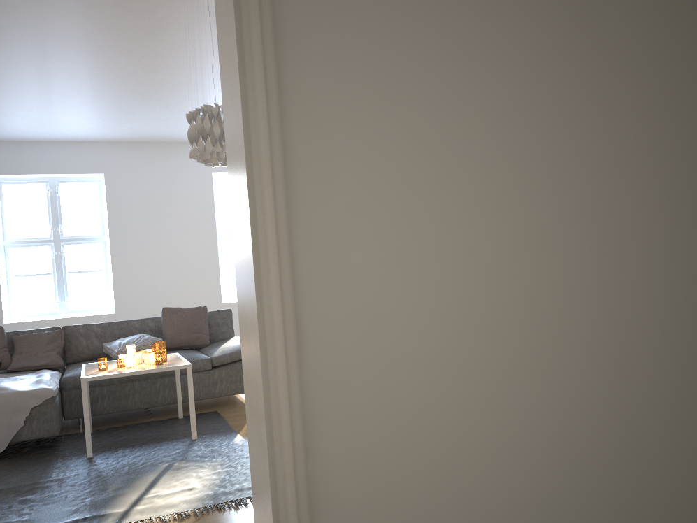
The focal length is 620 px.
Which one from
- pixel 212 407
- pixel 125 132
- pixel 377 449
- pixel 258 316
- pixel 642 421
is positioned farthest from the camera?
pixel 125 132

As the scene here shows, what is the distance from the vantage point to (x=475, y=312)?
3.86ft

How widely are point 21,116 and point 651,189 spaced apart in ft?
20.9

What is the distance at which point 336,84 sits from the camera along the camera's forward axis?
1.08 m

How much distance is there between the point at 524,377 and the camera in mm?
1217

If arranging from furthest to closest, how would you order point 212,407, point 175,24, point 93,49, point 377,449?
point 212,407
point 93,49
point 175,24
point 377,449

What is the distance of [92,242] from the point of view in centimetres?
773

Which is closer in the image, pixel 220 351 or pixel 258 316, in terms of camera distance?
pixel 258 316

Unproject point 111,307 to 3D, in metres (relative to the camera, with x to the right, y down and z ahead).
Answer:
(-2.97, 0.57, 7.77)

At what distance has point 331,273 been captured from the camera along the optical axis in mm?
1067

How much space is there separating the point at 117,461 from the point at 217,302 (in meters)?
4.43

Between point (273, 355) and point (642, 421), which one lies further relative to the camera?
point (642, 421)

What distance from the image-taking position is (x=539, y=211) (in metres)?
1.24

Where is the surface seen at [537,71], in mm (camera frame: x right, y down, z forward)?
(381, -381, 1251)

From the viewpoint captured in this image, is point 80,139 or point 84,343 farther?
point 80,139

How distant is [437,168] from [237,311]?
7.25m

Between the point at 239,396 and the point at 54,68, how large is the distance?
306cm

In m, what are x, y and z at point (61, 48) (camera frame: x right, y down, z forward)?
(-2.07, -1.53, 4.50)

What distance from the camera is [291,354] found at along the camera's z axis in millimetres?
1023

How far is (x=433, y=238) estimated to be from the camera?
3.76 ft

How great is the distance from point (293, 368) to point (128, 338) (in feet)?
15.0

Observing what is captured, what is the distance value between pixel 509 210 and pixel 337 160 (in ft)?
1.21

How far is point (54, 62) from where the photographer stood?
15.7 feet
